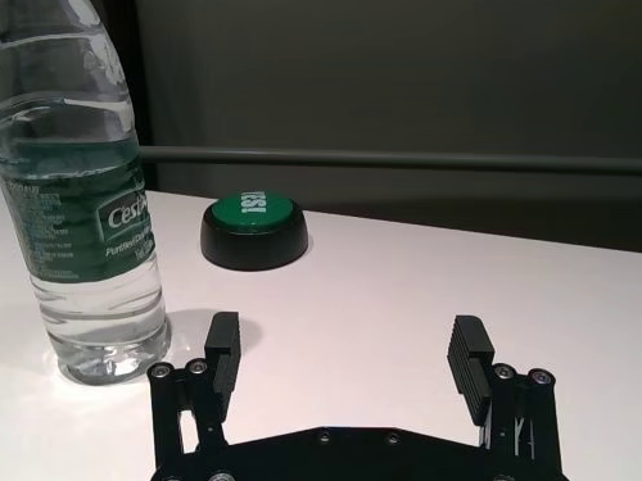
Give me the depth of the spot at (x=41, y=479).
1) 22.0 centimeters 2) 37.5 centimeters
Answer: 1)
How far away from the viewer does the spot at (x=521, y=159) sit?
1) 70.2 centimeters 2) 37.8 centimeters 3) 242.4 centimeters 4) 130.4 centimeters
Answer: 1)
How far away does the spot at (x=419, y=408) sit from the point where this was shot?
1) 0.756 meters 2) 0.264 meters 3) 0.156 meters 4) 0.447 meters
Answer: 2)
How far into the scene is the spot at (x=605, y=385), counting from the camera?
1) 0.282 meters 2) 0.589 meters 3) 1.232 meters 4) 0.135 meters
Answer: 1)
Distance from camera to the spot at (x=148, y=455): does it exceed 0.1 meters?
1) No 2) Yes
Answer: 2)
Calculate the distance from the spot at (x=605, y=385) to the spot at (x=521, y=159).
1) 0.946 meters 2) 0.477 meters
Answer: 2)
